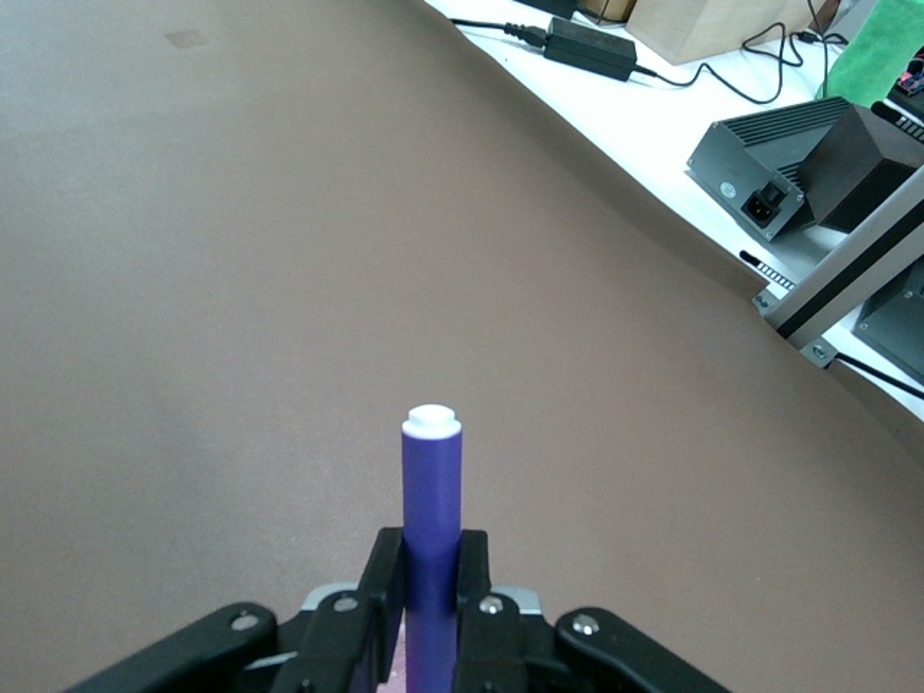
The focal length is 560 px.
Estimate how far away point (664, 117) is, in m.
0.619
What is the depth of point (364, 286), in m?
0.375
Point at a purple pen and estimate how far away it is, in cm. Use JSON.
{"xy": [430, 432], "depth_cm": 13.7}
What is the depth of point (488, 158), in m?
0.489
